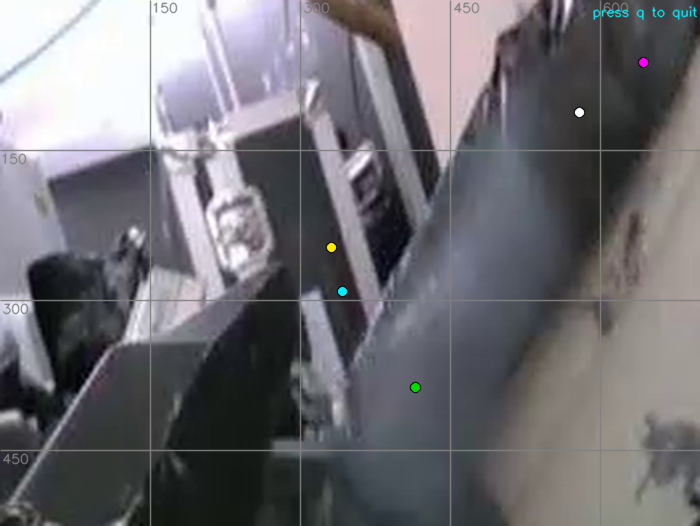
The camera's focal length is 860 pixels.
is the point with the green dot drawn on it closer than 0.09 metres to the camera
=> nope
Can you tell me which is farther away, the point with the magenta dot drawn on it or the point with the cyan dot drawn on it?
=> the point with the cyan dot drawn on it
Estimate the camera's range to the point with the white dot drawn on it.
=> 0.152 metres
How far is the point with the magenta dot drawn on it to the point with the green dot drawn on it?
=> 0.061 metres
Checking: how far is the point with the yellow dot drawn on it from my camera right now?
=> 1.241 metres
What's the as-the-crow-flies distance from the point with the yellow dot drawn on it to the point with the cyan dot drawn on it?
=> 0.050 metres
